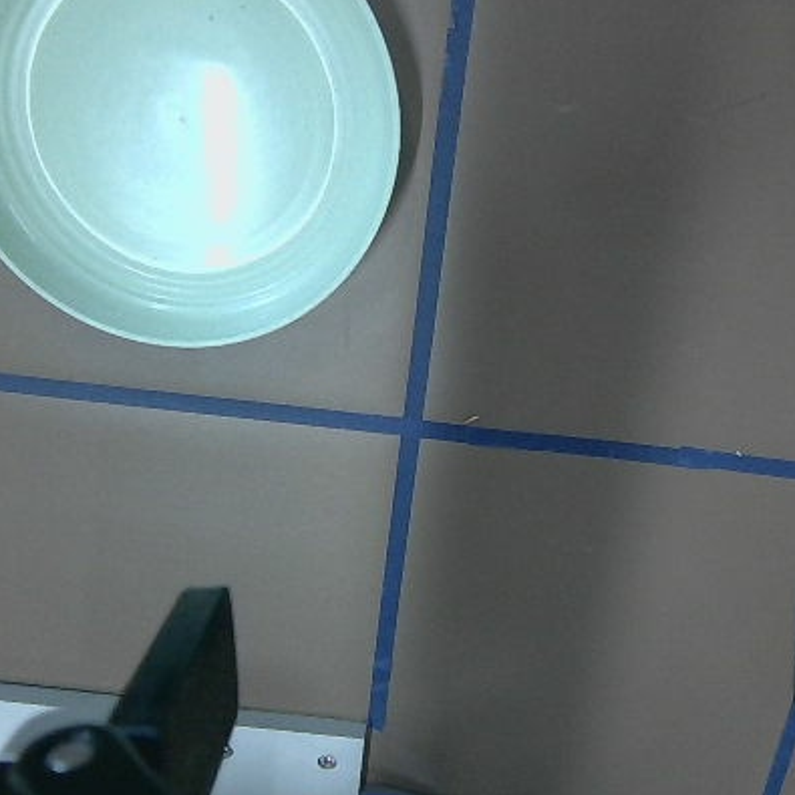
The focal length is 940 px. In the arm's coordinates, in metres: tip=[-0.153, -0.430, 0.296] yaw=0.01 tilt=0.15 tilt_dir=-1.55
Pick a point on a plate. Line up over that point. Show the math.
Plate: at (164, 95)
Going straight down, the gripper lands at: (484, 236)
Error right in the picture: about -0.139 m
Error up in the picture: about 0.065 m
Picture right, in the arm's axes = (cos(yaw), sin(yaw)) = (cos(0.01), sin(0.01)) = (1.000, 0.010)
Picture up, in the arm's axes = (-sin(yaw), cos(yaw)) = (-0.010, 1.000)
Move = error right * picture right + error up * picture up = -0.139 * (1.000, 0.010) + 0.065 * (-0.010, 1.000) = (-0.140, 0.064) m
Goal = tip + move = (-0.153, -0.430) + (-0.140, 0.064) = (-0.293, -0.366) m
Distance to move = sqrt((-0.140)^2 + 0.064^2) = 0.154 m
Lined up before the move (within 0.02 m)? 0.154 >= 0.02, so no
